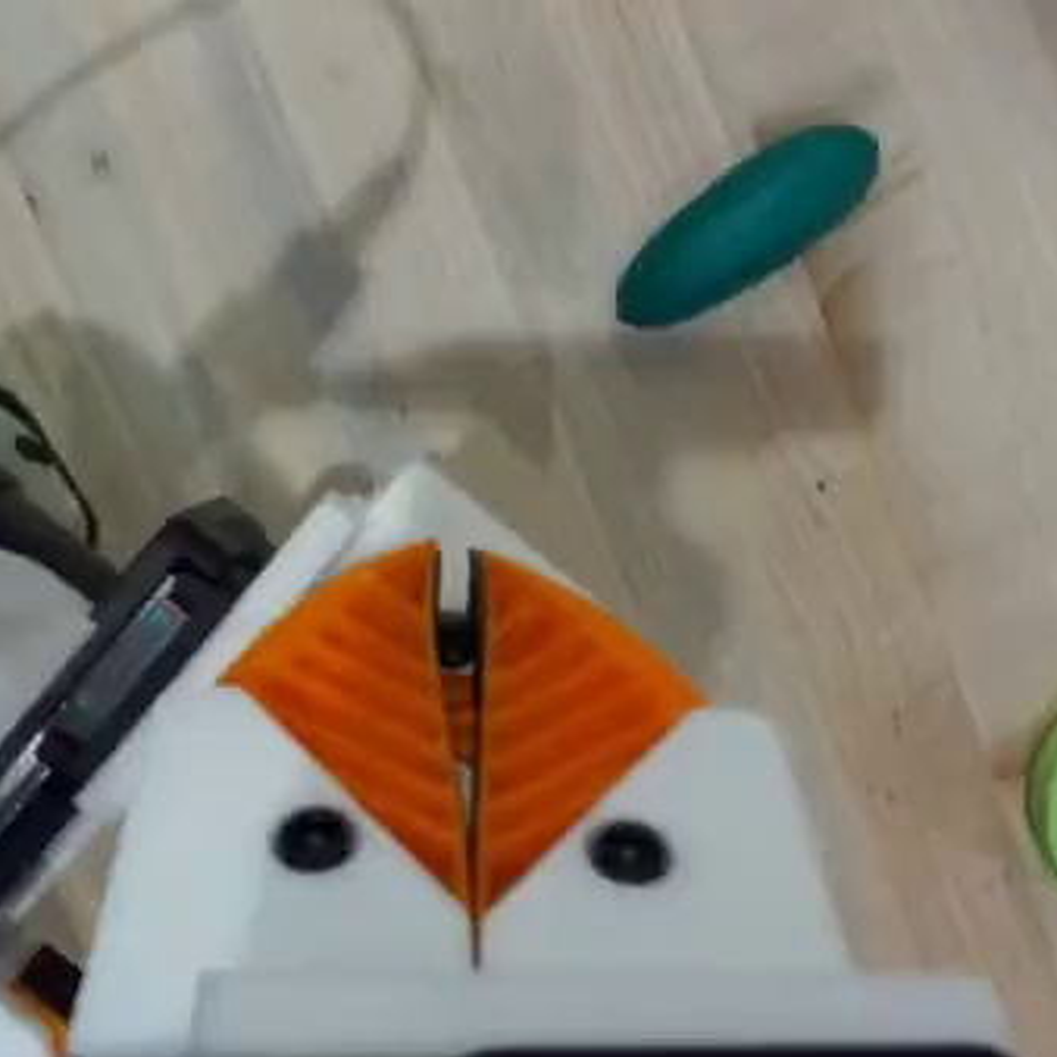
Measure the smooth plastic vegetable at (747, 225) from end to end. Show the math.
Actual span ~ 9.0 cm
Endpoints: (624, 321), (866, 133)
Span in pixels = sqrt((866 - 624)**2 + (321 - 133)**2) = 306 px
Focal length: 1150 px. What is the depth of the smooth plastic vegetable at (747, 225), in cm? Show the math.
Depth = focal length * actual span / span in pixels = 1150 * 9.0 / 306 = 33.8 cm
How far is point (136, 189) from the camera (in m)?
0.383
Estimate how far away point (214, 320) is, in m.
0.387
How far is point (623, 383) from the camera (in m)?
0.383
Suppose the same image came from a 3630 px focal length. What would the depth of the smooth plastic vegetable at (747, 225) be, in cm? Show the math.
Depth = focal length * actual span / span in pixels = 3630 * 9.0 / 306 = 106.8 cm
